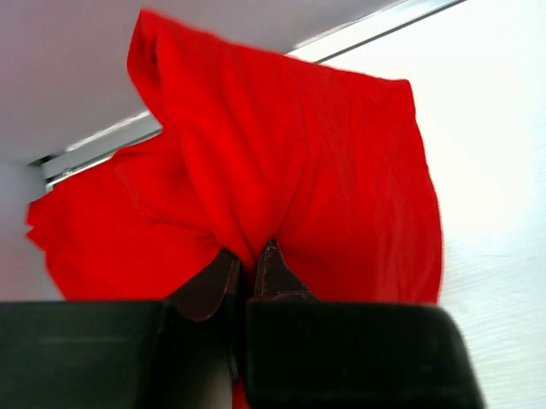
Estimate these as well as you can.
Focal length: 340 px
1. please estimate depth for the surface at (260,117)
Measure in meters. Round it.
Its depth is about 0.15m.
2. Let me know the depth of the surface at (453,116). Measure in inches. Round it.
Its depth is about 12in.
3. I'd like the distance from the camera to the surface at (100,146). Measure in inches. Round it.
About 16in from the camera.
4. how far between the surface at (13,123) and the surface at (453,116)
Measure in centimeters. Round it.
~43cm
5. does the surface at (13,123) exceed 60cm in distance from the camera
nope
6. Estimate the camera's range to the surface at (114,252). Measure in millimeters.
351mm.
